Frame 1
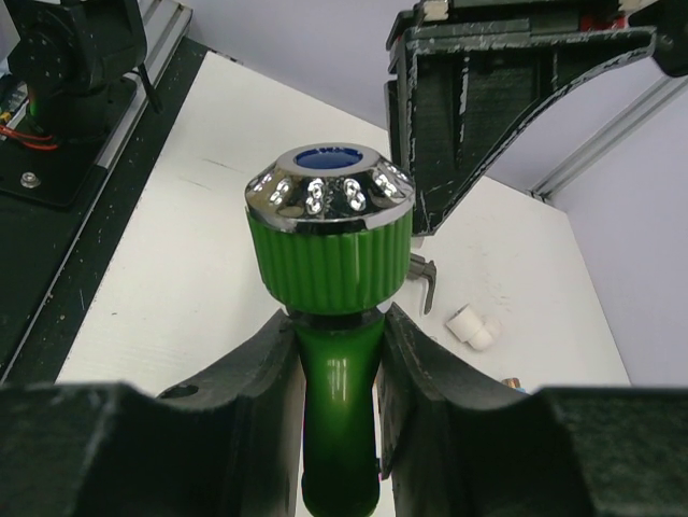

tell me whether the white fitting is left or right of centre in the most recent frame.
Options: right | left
right
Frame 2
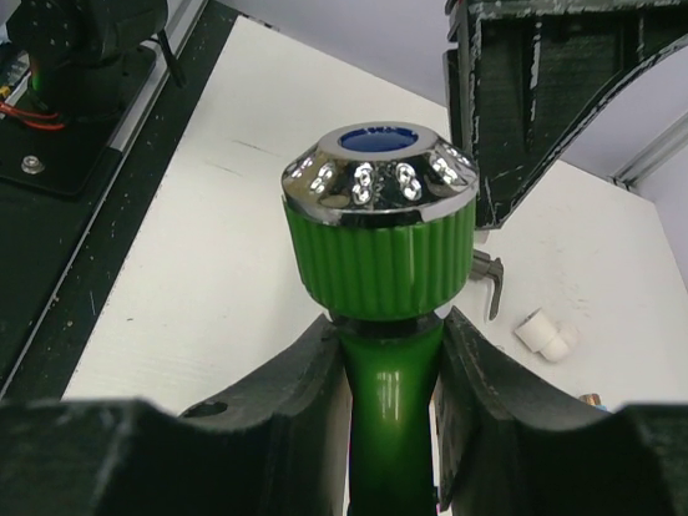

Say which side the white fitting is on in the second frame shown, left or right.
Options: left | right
right
